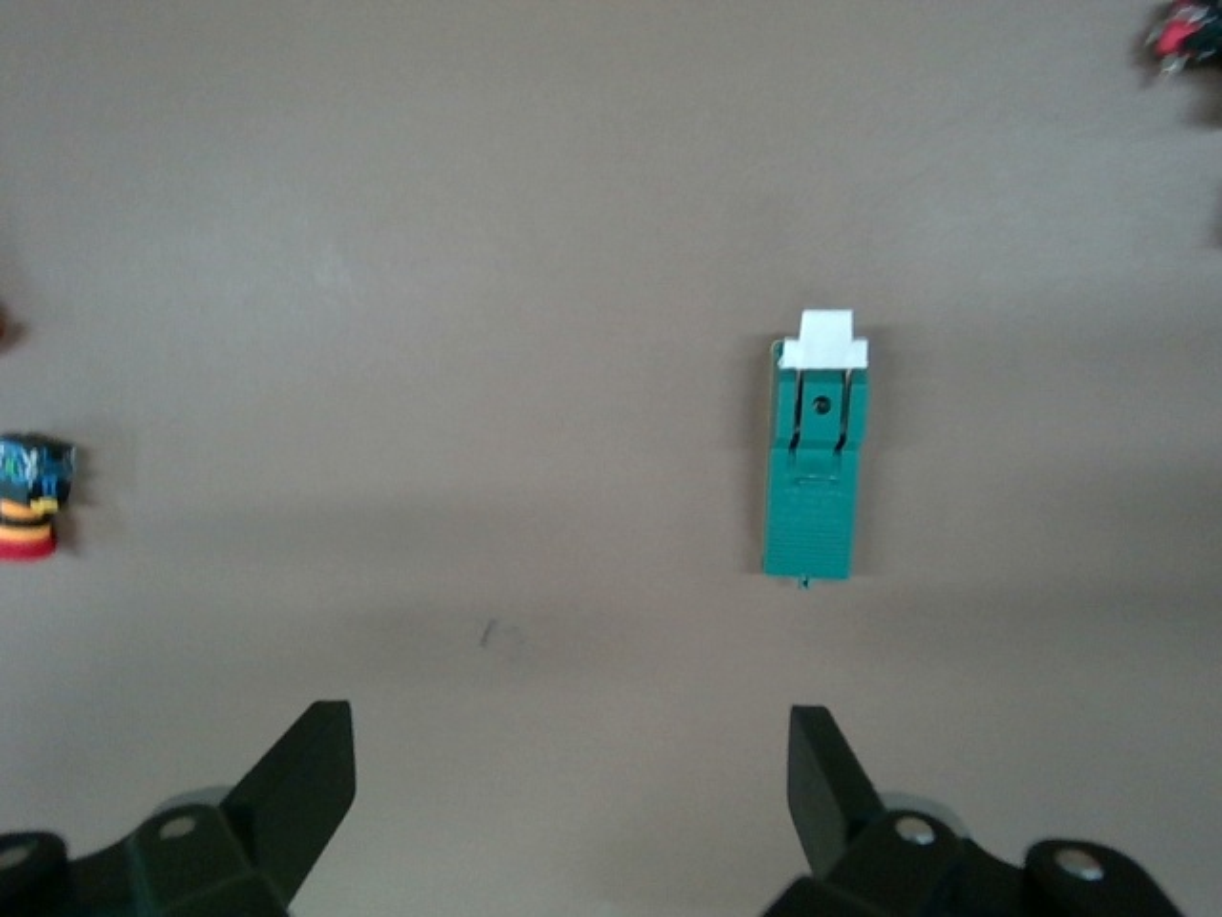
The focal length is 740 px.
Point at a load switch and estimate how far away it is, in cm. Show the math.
Pixel: (818, 459)
Endpoints: (809, 582), (824, 311)
Size in the image = √((824 − 809)² + (582 − 311)²) = 271 px
Physical size ≈ 13.5 cm
Distance = focal length × physical size ÷ size in the image = 740 × 13.5 ÷ 271 = 36.9 cm
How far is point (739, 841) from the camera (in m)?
0.43
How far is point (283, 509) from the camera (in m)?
0.45
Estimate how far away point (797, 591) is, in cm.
40.8
